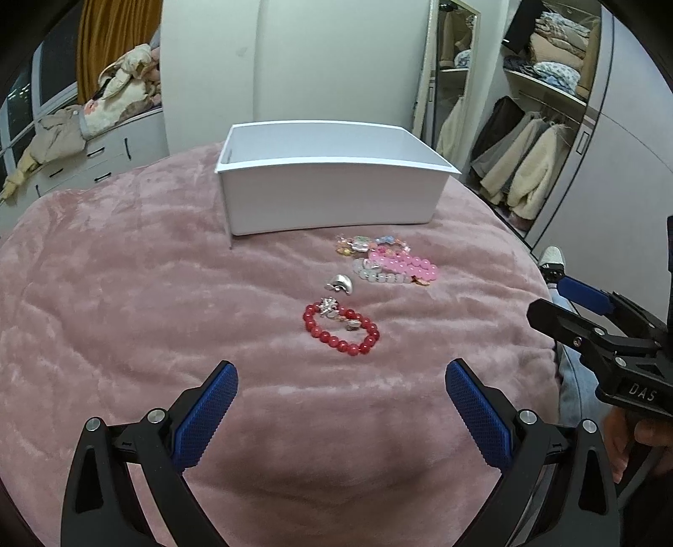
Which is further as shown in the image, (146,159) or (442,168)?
(146,159)

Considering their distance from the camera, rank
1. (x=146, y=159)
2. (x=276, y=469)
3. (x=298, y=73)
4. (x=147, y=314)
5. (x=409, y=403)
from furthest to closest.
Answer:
(x=146, y=159) > (x=298, y=73) > (x=147, y=314) > (x=409, y=403) > (x=276, y=469)

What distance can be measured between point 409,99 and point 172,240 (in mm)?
1398

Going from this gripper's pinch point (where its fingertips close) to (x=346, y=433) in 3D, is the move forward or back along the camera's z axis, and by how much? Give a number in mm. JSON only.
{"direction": "forward", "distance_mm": 45}

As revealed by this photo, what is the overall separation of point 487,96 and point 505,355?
1762mm

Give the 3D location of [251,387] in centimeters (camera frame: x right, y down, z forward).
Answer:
(-7.1, 7.9, 19.3)

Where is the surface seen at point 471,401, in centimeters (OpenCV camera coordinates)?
(5.0, 4.2, 8.2)

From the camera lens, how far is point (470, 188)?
160.7 cm

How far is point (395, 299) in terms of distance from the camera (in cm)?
26.7

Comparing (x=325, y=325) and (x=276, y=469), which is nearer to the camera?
(x=276, y=469)

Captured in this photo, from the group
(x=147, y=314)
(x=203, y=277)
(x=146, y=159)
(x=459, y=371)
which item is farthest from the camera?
(x=146, y=159)

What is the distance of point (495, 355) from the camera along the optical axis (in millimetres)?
229

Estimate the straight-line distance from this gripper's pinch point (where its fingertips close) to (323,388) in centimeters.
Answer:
8.2

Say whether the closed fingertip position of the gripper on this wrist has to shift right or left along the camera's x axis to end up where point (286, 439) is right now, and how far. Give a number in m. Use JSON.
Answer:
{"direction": "left", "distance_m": 0.038}

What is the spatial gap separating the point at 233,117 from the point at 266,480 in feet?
3.76

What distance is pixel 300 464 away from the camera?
156mm

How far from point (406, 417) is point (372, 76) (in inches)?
54.86

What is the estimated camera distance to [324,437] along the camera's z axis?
0.17 m

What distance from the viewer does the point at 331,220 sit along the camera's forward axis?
317 millimetres

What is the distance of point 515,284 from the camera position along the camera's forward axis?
29.3cm

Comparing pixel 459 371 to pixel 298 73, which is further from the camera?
pixel 298 73

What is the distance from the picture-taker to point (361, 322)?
9.65 inches

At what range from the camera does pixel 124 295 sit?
224 millimetres

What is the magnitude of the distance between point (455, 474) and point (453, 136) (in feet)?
6.90

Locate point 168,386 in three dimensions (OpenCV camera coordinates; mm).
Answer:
(-148, 84, 178)

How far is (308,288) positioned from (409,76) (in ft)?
4.54

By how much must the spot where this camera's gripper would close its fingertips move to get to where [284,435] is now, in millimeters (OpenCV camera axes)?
(-40, 73, 39)
